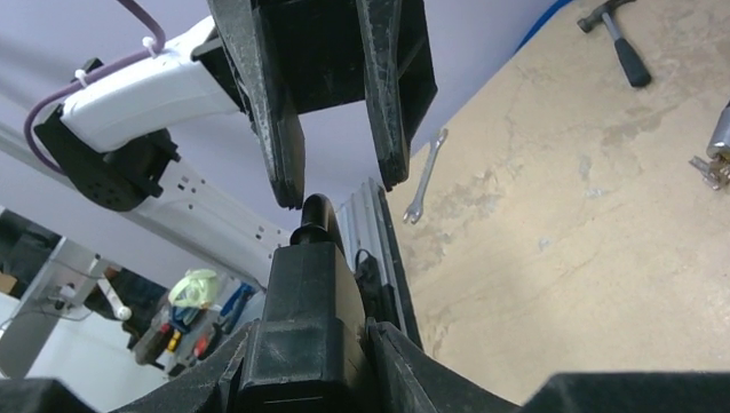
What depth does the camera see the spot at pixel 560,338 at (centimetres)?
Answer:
About 45.8 cm
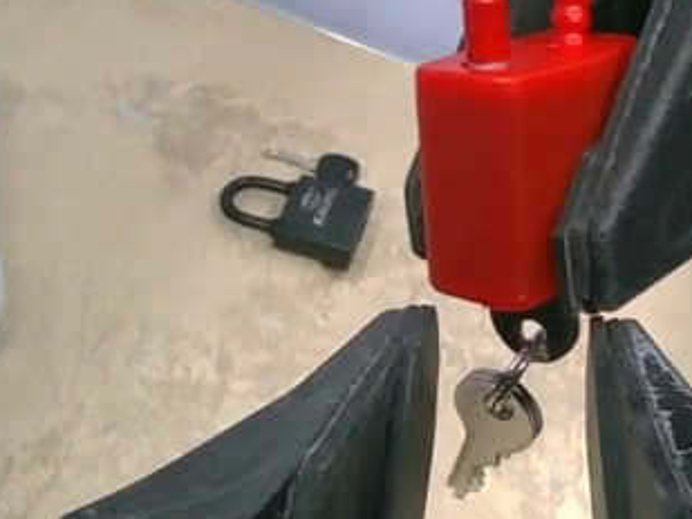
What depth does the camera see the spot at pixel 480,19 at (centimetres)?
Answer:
About 11.7 cm
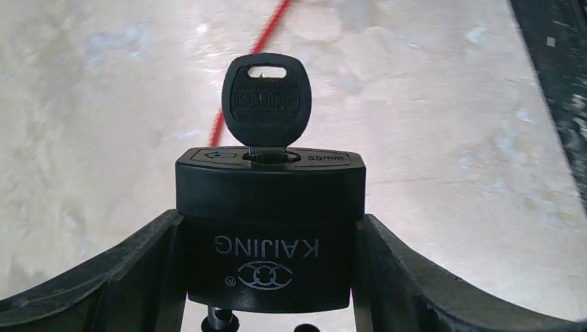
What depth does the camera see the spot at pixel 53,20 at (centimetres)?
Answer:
About 34.3 cm
